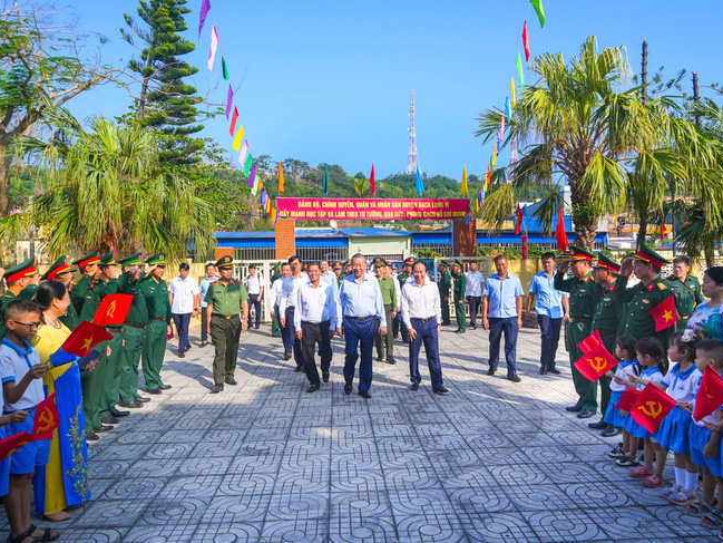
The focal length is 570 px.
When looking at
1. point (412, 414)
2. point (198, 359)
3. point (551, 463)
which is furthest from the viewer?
point (198, 359)

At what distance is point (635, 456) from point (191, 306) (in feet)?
27.3

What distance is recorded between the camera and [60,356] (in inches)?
159

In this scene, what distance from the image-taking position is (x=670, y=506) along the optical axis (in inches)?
156

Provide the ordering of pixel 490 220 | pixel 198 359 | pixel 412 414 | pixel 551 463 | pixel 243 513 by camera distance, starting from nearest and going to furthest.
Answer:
pixel 243 513 → pixel 551 463 → pixel 412 414 → pixel 198 359 → pixel 490 220

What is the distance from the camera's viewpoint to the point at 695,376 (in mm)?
4009

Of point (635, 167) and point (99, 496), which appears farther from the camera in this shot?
point (635, 167)

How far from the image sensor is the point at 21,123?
11093 millimetres

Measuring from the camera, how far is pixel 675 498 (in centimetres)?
399

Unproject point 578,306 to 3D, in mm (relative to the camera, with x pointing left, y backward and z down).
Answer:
(-2587, -6756, 412)

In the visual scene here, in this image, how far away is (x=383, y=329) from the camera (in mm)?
7637

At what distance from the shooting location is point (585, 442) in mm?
5395

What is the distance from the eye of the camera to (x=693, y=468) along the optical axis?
3.98m

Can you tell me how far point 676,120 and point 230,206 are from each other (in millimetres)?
19187

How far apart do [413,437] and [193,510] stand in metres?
2.33

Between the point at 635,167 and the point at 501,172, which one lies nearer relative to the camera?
the point at 635,167

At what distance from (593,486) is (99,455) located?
4.28m

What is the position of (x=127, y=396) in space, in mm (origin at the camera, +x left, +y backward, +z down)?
(2880, -7061, 1537)

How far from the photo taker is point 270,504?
4102mm

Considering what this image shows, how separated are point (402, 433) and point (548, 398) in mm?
2373

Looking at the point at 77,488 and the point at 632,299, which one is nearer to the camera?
the point at 77,488

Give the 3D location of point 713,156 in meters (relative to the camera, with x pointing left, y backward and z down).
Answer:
(-7.33, -11.77, -2.39)

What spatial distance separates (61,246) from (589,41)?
11508mm
